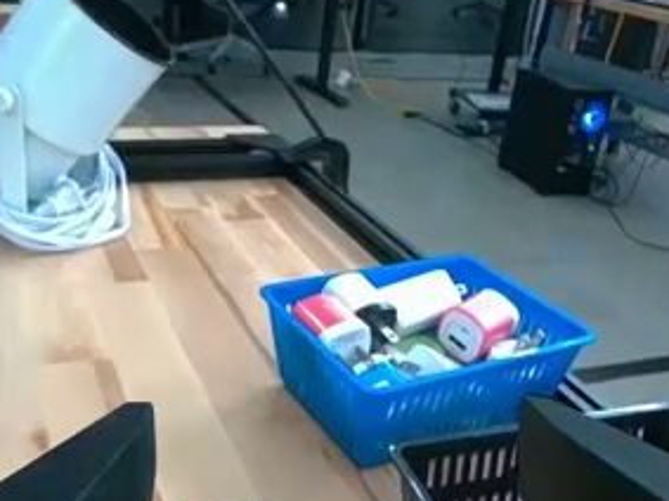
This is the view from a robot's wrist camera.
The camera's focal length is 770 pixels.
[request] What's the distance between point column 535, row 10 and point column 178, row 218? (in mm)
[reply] Looks like 3836 mm.
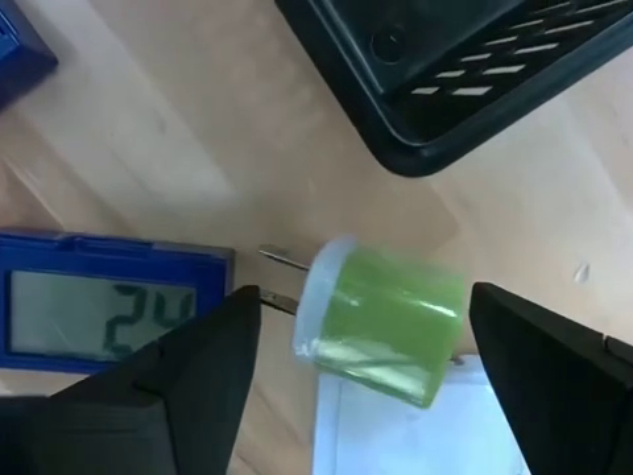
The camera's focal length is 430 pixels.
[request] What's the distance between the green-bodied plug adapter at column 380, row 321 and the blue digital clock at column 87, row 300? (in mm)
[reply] Looks like 77 mm.
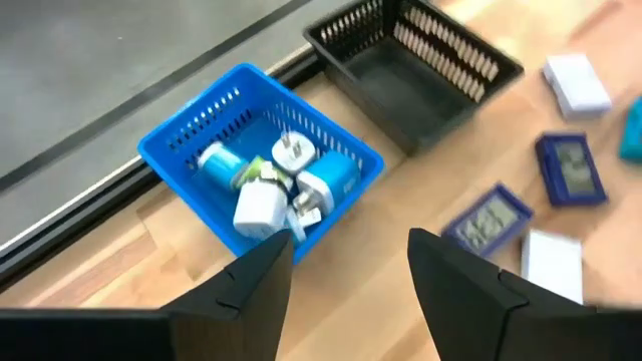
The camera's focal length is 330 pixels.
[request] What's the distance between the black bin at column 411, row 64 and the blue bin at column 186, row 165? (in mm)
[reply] Looks like 234 mm.
